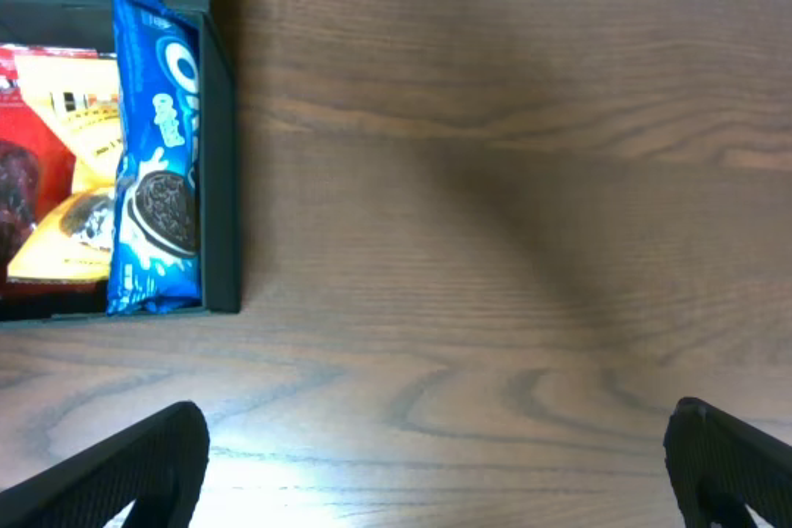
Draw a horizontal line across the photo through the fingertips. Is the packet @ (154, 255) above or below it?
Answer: above
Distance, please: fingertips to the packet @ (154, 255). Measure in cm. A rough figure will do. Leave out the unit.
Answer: 21
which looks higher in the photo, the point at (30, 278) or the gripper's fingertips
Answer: the point at (30, 278)
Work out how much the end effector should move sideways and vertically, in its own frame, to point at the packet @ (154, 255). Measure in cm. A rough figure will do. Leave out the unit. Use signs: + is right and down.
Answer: (-14, 3)
